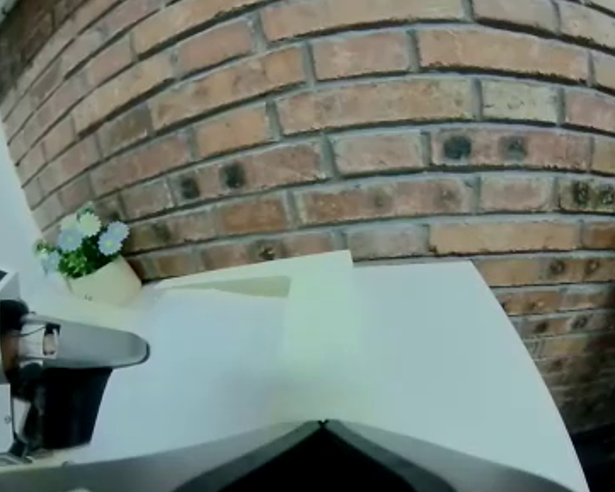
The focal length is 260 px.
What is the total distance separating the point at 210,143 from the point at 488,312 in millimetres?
396

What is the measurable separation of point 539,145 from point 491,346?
26.1 centimetres

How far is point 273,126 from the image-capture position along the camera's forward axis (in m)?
0.319

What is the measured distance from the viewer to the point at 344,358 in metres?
0.137

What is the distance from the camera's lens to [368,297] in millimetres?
296

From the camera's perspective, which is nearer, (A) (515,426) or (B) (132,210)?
(A) (515,426)

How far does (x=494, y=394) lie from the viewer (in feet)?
0.468

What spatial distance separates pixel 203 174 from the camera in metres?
0.361

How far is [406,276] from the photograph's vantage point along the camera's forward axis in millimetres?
319

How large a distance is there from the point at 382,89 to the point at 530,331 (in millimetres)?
448

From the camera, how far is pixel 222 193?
36.7cm

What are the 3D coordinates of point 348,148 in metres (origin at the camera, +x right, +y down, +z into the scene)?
(0.049, -0.120, 0.311)

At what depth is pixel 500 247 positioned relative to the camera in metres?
0.309

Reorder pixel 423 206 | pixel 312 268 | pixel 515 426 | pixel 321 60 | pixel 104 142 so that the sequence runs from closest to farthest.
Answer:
pixel 515 426, pixel 312 268, pixel 321 60, pixel 423 206, pixel 104 142

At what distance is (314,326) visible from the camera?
0.165m

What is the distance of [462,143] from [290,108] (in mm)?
209

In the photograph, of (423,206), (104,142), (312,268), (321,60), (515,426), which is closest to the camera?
(515,426)

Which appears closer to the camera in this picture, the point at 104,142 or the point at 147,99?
the point at 147,99

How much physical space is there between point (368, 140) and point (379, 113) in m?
0.034

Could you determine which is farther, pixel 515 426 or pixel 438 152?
pixel 438 152

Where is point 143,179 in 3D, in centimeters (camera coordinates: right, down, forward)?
(-26.0, -11.4, 38.2)

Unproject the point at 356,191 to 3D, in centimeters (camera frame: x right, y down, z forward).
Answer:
(6.2, -7.1, 32.9)

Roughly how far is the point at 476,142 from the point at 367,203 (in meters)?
0.155
